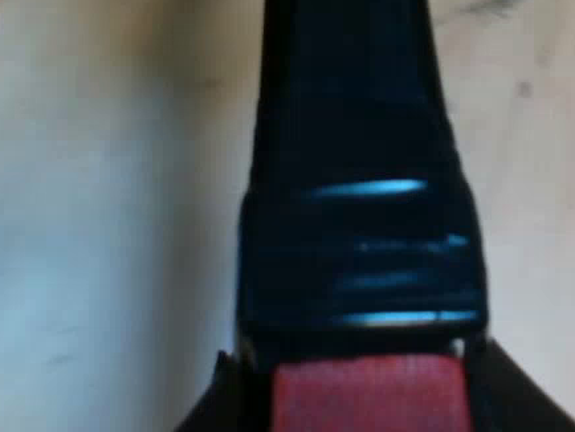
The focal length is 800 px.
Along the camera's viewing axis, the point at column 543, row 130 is 28 centimeters out.
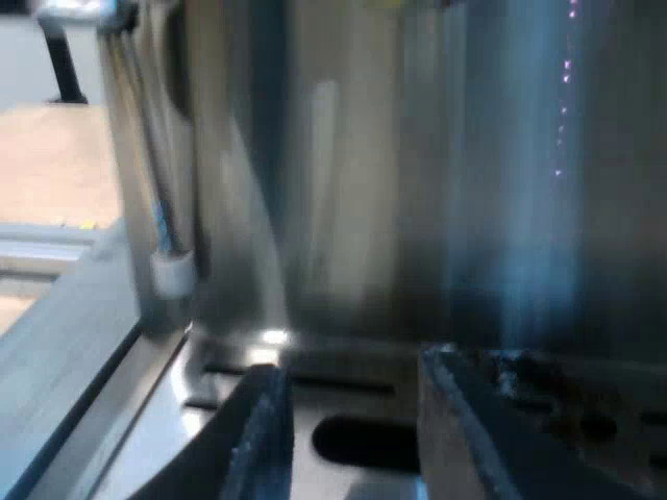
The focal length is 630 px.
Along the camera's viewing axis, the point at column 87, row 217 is 44 centimeters out.
